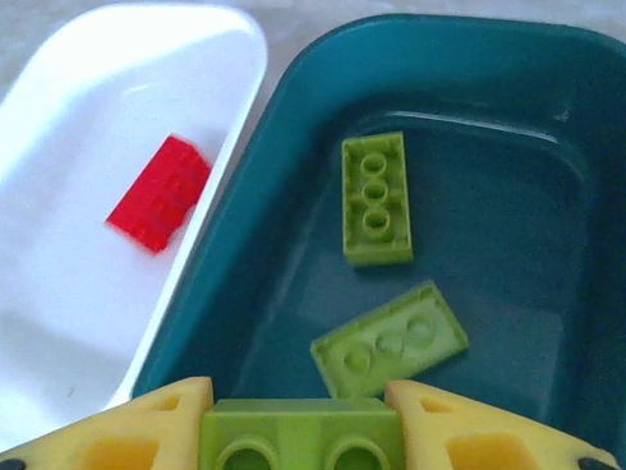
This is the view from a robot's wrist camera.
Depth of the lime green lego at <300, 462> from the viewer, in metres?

0.078 m

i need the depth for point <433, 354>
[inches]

8.7 in

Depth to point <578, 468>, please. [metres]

0.064 m

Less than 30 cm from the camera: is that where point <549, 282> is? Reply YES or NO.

YES

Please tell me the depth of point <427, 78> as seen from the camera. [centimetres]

26.1 cm

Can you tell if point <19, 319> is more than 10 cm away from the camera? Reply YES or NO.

YES

